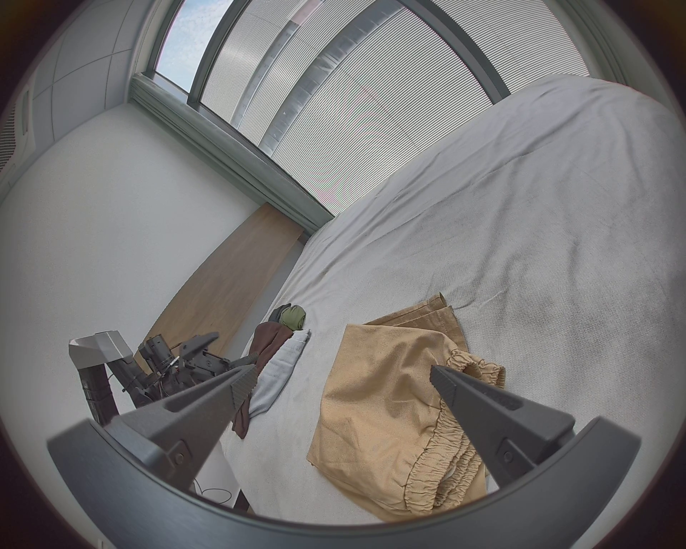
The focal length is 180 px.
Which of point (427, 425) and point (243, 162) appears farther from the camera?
point (243, 162)

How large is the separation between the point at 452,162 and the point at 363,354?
635 millimetres

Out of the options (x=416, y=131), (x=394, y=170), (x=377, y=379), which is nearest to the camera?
(x=377, y=379)

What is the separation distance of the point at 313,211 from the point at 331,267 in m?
0.833

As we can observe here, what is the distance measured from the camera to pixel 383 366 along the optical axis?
0.723 ft

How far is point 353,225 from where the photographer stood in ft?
2.778

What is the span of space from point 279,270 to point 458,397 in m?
1.280

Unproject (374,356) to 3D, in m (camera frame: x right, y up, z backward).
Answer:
(0.044, -0.114, -0.242)

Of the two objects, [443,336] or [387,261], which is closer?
[443,336]

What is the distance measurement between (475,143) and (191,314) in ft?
4.730

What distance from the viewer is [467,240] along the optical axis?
0.929 ft

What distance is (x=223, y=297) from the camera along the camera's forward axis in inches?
36.84

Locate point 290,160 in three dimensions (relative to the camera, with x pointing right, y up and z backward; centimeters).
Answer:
(-38.4, 84.0, -120.8)

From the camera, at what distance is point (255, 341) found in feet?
2.112

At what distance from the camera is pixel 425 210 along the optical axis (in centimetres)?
44.7

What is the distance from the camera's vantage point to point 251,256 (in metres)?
1.141

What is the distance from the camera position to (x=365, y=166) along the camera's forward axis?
3.635 feet

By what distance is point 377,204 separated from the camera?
779 mm

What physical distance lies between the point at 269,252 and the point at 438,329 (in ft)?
4.000

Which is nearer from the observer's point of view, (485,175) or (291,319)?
(485,175)

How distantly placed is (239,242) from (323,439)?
1.218 metres

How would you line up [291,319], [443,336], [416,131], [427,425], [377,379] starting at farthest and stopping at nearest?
[416,131] → [291,319] → [377,379] → [443,336] → [427,425]

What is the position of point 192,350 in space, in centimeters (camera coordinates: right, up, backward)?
(-21.8, -11.0, -21.1)
